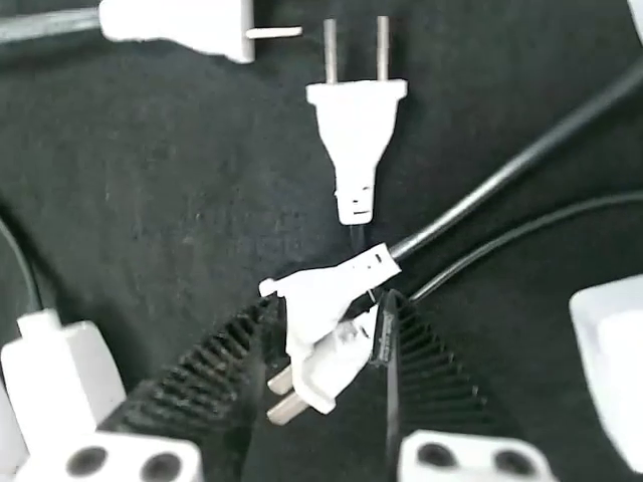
Pixel (315, 456) has a depth from the camera of 166mm.
By my estimate, pixel (576, 161) is 118mm from the camera.
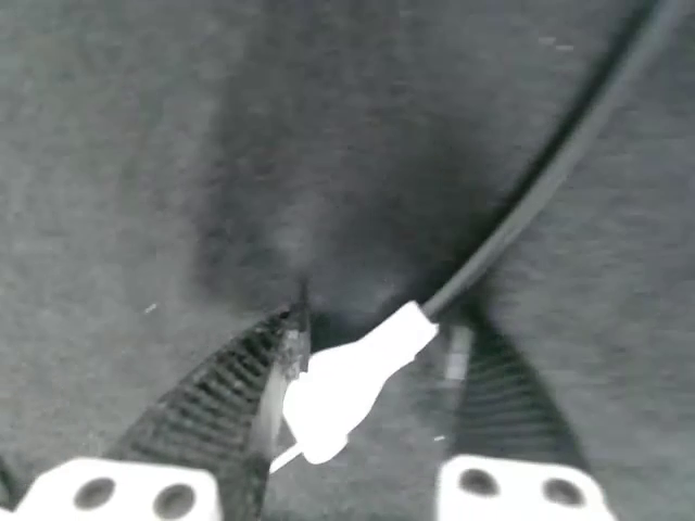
The desk at (131, 163) has a depth from the camera of 105mm.
By my estimate, pixel (494, 201) is 97mm from the camera.
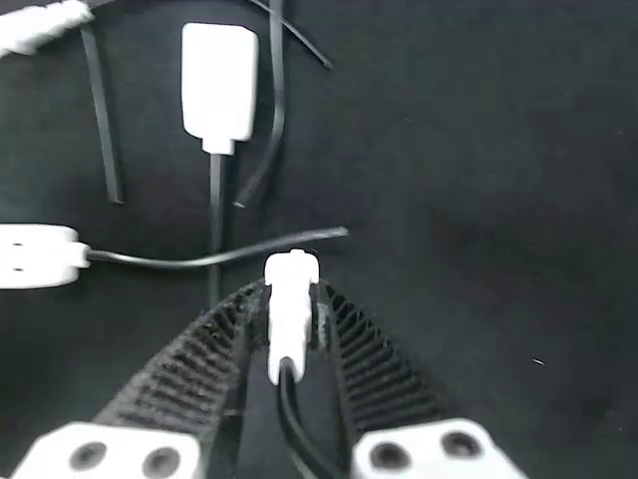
Pixel (152, 372) has a depth from the camera of 93mm.
By my estimate, the black table at (478, 150) is 237mm from the camera.
